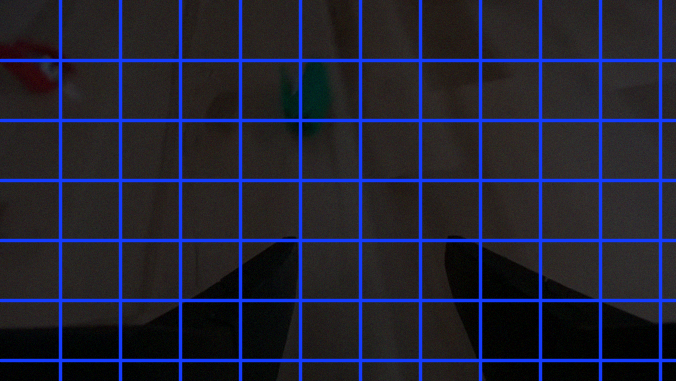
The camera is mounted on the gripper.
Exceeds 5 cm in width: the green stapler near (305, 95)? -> No.
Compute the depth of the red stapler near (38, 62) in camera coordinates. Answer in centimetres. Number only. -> 20.3
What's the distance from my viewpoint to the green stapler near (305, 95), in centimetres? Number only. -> 16.5
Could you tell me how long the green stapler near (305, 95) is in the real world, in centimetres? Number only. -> 3.8
